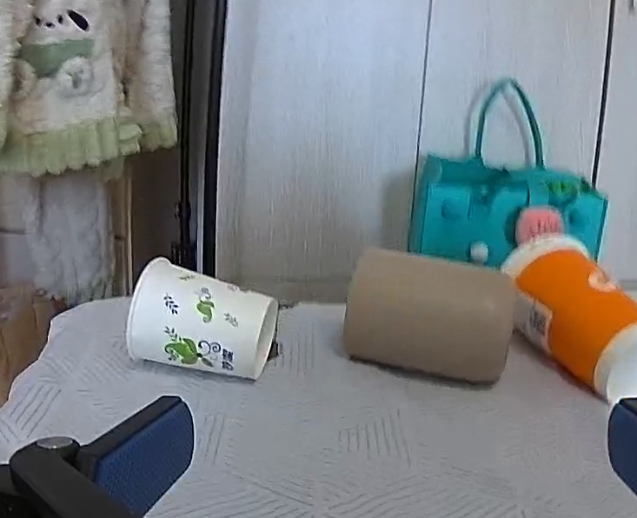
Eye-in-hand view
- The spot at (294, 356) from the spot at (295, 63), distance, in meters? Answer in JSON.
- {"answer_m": 0.712}
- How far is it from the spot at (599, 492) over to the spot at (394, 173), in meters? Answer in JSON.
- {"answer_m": 0.845}
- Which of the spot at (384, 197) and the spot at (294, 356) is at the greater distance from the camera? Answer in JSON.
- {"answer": "spot at (384, 197)"}
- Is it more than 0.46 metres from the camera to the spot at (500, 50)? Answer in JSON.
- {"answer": true}
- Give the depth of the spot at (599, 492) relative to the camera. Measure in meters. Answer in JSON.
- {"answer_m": 0.292}
